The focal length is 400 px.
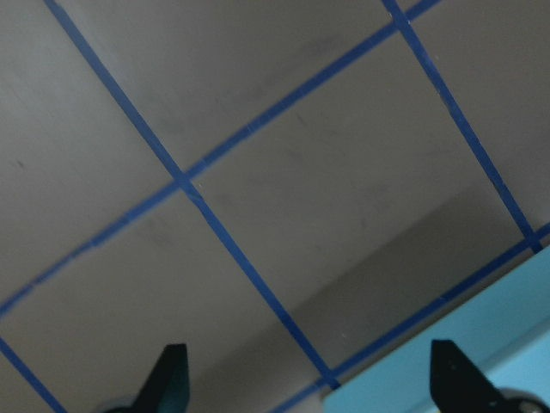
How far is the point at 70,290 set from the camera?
1.252ft

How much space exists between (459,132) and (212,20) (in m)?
0.244

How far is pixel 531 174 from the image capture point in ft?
1.227

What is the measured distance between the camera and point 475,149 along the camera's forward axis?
1.211 ft

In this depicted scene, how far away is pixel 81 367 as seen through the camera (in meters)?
0.393

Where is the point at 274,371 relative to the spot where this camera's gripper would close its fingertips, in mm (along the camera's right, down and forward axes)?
(-17, 108, 239)

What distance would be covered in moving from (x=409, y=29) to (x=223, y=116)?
182 millimetres

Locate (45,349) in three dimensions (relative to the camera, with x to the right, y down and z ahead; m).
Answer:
(-0.231, 0.144, 0.390)

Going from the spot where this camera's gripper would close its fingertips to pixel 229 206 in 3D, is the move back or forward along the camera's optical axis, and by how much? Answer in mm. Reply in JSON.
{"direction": "forward", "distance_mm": 213}

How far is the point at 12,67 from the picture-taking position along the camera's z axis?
0.350 meters

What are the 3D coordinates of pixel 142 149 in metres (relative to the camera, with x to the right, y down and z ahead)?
(-0.126, -0.050, 0.363)

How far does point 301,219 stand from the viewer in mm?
376

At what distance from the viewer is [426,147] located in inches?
14.50

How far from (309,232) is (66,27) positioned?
11.17 inches

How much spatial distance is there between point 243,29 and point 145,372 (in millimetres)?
340

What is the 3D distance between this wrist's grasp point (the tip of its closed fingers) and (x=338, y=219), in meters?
0.226

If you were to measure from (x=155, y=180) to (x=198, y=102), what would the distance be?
8.1 centimetres

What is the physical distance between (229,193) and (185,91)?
0.325 ft

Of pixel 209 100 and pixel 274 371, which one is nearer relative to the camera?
pixel 209 100

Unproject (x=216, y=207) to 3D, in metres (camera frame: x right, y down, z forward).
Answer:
(-0.060, 0.004, 0.373)

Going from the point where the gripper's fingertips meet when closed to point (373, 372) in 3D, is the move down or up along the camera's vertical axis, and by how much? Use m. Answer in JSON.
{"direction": "down", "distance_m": 0.097}

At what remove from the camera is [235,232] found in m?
0.377

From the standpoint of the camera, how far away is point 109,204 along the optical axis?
0.370 meters

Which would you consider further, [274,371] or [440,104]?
[274,371]
